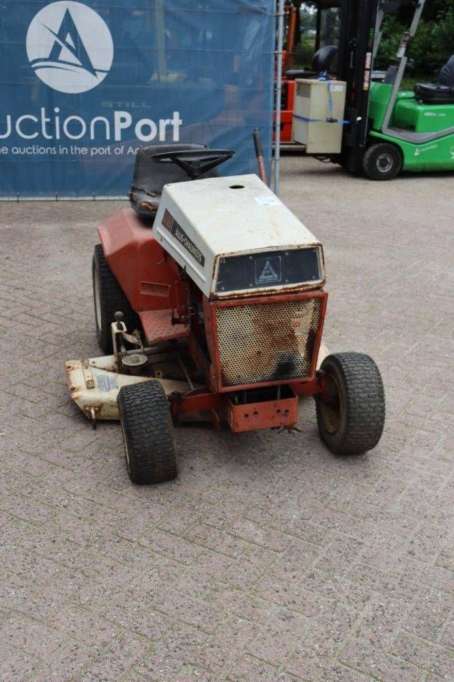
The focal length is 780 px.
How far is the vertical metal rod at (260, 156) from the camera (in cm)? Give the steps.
Endpoints: (255, 128), (264, 182)
Physical span ≈ 34.5 cm
Apparent span = √((264 − 255)² + (182 − 128)²) = 55 px
Distance = focal length × physical span / apparent span = 780 × 34.5 / 55 = 489.3 cm
